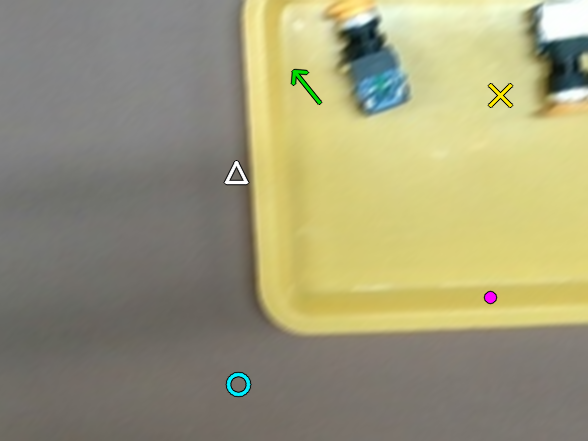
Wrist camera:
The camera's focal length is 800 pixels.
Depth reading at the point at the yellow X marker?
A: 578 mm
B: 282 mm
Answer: A
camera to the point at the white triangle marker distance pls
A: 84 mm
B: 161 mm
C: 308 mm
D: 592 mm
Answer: D
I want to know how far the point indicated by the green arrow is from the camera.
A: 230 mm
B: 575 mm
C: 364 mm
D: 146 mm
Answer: B
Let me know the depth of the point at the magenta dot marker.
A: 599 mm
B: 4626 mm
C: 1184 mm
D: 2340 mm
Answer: A
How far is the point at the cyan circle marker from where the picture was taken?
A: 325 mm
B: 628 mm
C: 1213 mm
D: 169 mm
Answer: B
